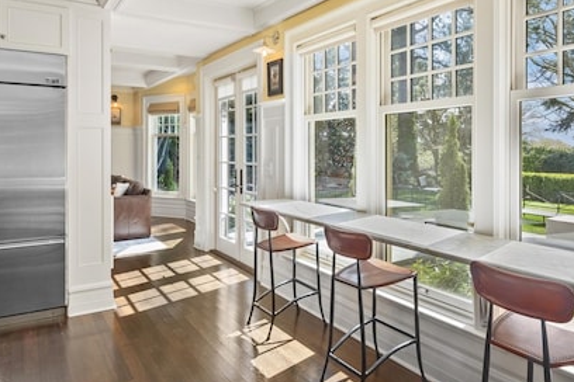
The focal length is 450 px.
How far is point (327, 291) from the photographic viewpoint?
149 inches

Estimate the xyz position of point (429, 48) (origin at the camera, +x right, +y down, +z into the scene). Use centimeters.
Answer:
(95, -95, 288)

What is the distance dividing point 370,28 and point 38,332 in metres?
3.39

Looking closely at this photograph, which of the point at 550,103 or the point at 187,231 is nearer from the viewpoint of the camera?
the point at 550,103

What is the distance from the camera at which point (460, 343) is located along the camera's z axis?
246 cm

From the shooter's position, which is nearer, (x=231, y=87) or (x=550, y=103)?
(x=550, y=103)

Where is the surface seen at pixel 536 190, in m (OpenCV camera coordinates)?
(1.34, 0.00, 2.27)

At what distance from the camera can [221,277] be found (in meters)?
4.93

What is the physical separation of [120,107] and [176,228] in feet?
10.8

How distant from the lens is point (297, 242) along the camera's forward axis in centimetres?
349

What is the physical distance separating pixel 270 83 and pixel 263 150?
698mm

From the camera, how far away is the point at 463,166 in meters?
2.69

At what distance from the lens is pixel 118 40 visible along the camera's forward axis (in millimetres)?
5658

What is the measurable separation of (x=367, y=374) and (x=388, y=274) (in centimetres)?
57

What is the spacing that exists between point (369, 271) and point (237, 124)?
10.8 ft

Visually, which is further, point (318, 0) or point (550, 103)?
point (318, 0)

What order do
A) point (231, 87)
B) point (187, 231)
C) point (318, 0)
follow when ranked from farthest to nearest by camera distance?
point (187, 231) > point (231, 87) > point (318, 0)

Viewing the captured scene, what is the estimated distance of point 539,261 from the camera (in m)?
1.80

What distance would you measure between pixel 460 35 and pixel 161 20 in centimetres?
283

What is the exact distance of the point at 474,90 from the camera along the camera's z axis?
97.3 inches

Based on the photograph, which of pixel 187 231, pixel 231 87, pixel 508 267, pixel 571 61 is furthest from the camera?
pixel 187 231

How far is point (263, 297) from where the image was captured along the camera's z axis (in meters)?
4.01

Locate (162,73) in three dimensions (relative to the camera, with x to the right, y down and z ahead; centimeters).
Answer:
(-218, -210, 821)
